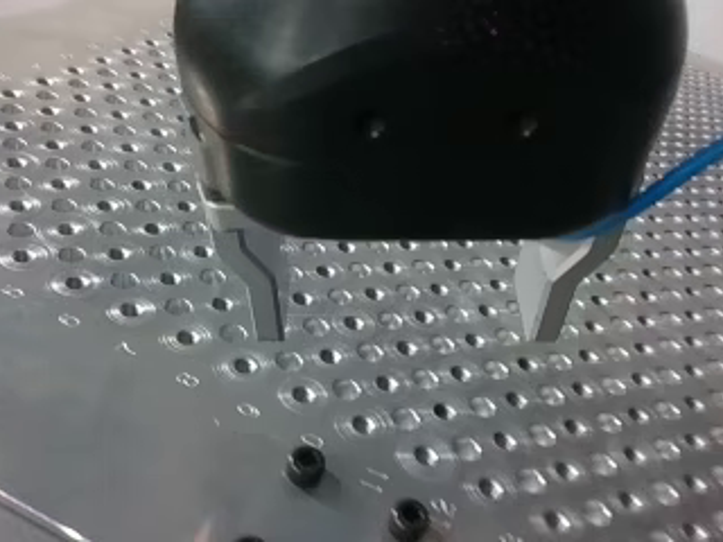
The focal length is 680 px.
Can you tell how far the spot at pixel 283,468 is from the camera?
~18.0 centimeters
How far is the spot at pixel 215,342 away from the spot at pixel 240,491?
~5.4 centimeters
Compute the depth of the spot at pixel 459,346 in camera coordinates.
~23.9 centimeters
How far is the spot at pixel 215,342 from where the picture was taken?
~21.1 centimeters
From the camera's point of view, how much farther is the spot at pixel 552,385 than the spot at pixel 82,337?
~3.8 centimeters
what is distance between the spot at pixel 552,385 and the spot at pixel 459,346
~3.4 centimeters
